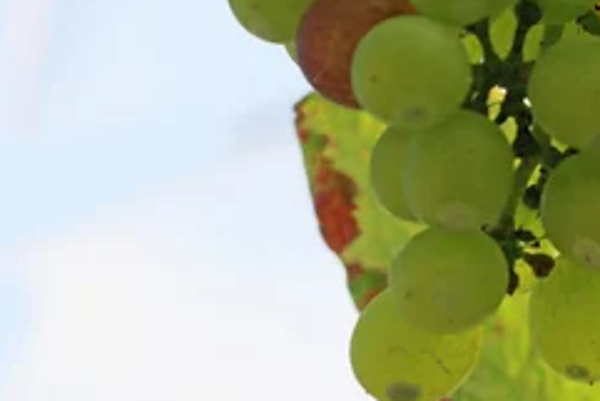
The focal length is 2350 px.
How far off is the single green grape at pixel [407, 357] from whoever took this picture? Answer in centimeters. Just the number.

28.1

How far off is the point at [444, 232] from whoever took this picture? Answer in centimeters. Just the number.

27.1

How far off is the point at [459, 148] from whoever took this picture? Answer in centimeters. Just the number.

26.2

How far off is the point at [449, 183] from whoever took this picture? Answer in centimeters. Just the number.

26.1

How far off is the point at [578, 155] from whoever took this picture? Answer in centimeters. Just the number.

26.7

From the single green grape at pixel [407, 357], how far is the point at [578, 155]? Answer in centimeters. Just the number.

3.5

